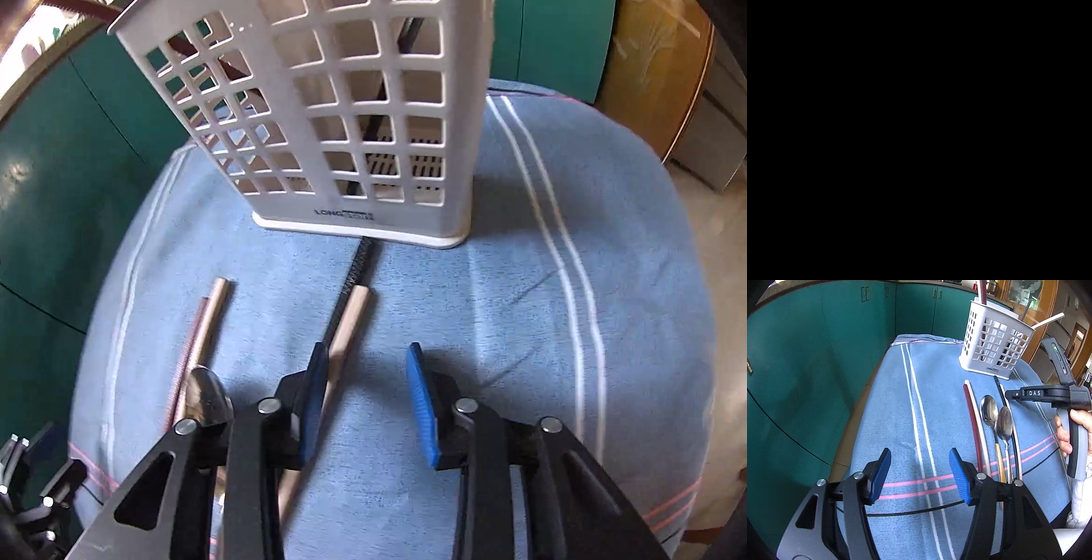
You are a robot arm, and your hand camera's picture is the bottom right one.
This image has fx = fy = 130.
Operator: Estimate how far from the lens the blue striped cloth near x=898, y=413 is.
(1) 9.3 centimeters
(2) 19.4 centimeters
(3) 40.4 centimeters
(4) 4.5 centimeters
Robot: 2
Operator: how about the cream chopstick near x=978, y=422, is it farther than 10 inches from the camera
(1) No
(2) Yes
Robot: 1
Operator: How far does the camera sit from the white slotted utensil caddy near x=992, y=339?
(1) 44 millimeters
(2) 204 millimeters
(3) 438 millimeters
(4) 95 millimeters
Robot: 2
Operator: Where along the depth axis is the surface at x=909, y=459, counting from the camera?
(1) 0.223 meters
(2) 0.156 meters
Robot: 2
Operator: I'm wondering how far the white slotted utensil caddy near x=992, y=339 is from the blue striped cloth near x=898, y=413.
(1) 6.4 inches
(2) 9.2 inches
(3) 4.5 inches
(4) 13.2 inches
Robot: 2
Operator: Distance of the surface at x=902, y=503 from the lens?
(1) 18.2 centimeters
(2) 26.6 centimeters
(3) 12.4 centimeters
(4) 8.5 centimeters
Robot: 3
